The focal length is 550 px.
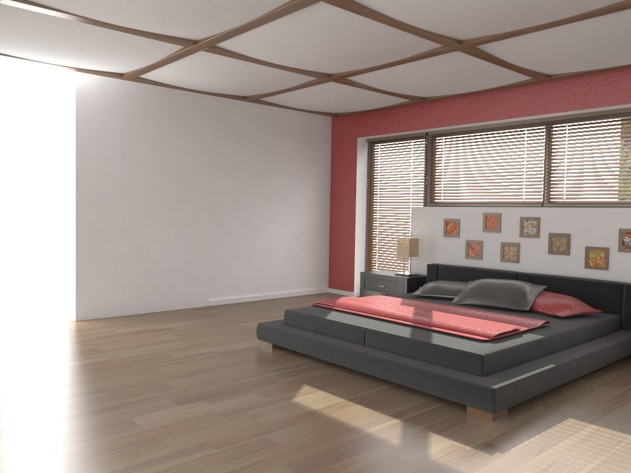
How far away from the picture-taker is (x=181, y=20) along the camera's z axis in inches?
138

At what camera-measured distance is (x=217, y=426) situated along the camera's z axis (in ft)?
9.26

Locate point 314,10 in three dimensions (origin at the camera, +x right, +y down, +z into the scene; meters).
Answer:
(-0.01, -1.41, 3.42)

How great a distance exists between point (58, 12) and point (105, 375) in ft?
7.81

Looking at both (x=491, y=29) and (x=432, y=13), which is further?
(x=491, y=29)

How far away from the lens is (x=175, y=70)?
486 cm

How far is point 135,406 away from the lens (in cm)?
308

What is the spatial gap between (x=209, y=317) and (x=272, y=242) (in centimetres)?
158

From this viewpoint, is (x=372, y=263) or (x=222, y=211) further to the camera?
(x=372, y=263)

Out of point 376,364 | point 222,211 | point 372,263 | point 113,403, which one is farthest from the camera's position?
point 372,263

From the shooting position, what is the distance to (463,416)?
3022 millimetres

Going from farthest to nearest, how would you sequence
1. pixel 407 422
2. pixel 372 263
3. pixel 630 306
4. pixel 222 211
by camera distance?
pixel 372 263
pixel 222 211
pixel 630 306
pixel 407 422

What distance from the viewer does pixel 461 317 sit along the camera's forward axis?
4.02 meters

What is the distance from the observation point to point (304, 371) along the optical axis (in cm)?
383

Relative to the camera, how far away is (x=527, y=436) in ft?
9.08

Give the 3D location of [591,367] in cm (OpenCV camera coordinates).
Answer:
(189, 90, 375)

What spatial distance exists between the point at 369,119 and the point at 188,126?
2308 mm

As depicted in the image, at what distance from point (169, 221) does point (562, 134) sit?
13.6ft

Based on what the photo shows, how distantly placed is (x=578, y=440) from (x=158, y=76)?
4473mm

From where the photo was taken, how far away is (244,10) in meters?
3.37

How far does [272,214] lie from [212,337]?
8.05 feet

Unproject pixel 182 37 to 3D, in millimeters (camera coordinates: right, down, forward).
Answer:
(-986, -1469, 4039)
